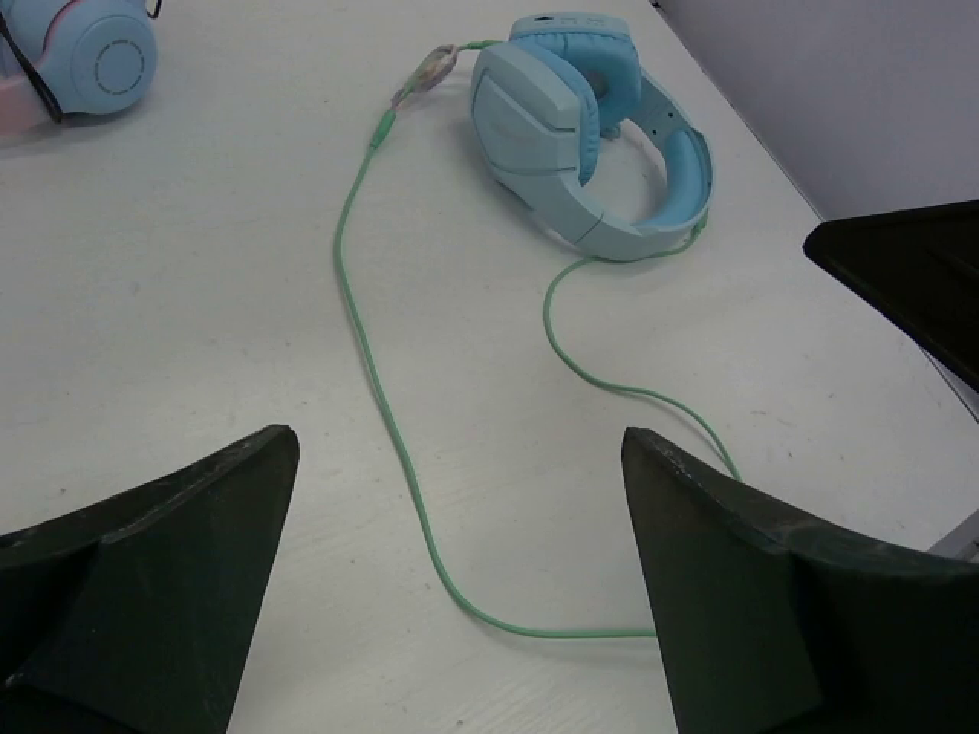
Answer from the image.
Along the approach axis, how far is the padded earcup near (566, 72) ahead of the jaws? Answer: about 33.9 centimetres
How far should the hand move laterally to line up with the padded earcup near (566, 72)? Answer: right by 6.4 centimetres
